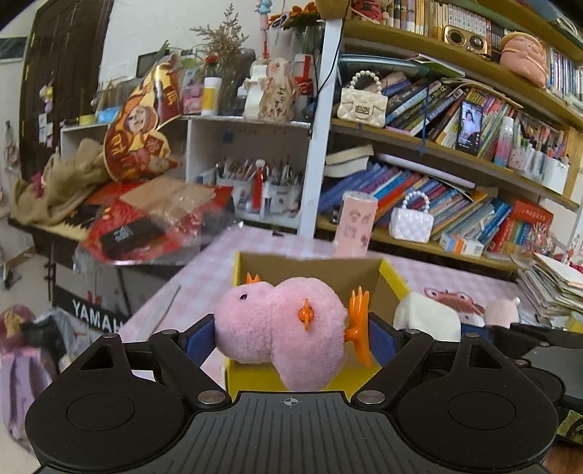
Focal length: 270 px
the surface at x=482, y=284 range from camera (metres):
0.663
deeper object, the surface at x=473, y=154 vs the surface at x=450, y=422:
surface at x=473, y=154
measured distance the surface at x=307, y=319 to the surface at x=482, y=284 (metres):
0.784
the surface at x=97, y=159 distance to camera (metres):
0.744
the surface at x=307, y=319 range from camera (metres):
0.119
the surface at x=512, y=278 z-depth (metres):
0.711
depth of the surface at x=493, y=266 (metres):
0.718
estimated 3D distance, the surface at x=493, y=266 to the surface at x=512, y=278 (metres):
0.108
